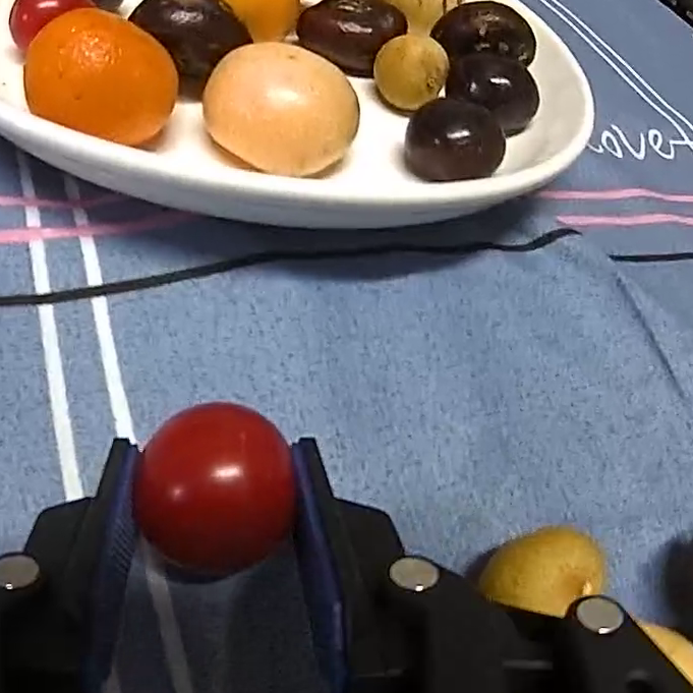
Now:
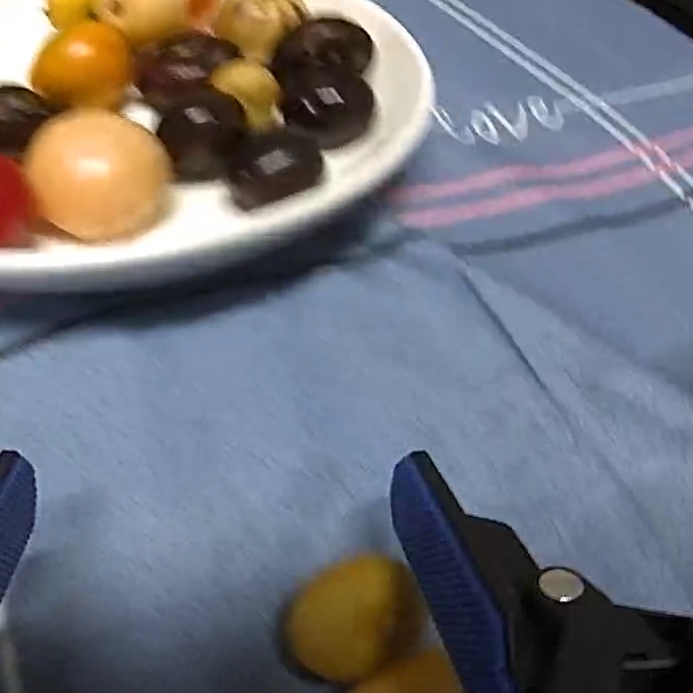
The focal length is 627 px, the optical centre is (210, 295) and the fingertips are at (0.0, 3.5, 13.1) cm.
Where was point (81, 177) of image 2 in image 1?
[275, 105]
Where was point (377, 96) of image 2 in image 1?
[539, 92]
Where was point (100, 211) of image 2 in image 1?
[293, 144]
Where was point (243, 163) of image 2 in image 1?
[432, 128]
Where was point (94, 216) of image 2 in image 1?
[284, 148]
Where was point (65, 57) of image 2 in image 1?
out of view
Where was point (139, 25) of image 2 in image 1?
out of view
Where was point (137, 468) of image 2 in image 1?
[316, 420]
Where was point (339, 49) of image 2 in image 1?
[507, 38]
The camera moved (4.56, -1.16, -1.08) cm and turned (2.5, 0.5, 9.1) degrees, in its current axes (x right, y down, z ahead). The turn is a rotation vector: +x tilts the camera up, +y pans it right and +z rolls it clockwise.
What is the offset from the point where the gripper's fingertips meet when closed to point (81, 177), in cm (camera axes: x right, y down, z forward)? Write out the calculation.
Match in image 1: (275, 105)
Lens distortion: small
Without the rotation = (275, 105) rotated by (-2.5, -0.5, -9.1) degrees = (240, 127)
Parallax in x = 240 − 81 = 159 px
Pixels from centre = 240 − 210 = 30 px
Depth = (focal length × move right − pixels from centre × move ahead) / parallax = (627 × 4.56 − 30 × (-1.08)) / 159 = (2859.12 − (-32.4)) / 159 = 2891.52 / 159 = 18.2 cm
Right of the camera = (x − centre x) × depth / focal length = (81 − 210) × 18.2 / 627 = -3.7 cm
Down from the camera = (y − centre y) × depth / focal length = (177 − 295) × 18.2 / 627 = -3.4 cm
From the fingertips = (right, down, depth) − fingertips = (-3.7, -3.4, 18.2) − (0.0, 3.5, 13.1) = (-3.7, -6.9, 5.1) cm
Between the fingers? no
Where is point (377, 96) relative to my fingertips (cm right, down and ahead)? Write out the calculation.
Match in image 1: (539, 92)
Lens distortion: too large to triangulate
Depth by eye ≈ 23.2 cm
Right of the camera ≈ 6.6 cm
Down from the camera ≈ -7.9 cm
From the fingertips = (right, down, depth) − fingertips = (6.6, -7.9, 23.2) − (0.0, 3.5, 13.1) = (6.6, -11.4, 10.1) cm
Between the fingers? no
